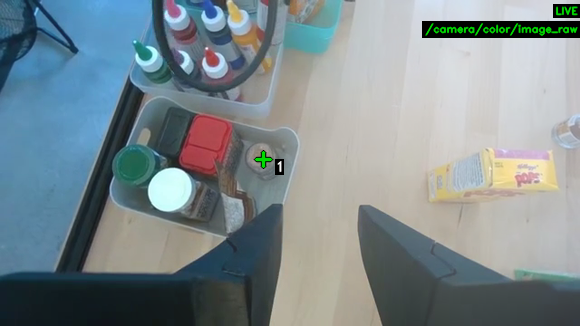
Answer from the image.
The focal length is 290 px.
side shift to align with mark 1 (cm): 5 left
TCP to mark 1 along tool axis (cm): 24
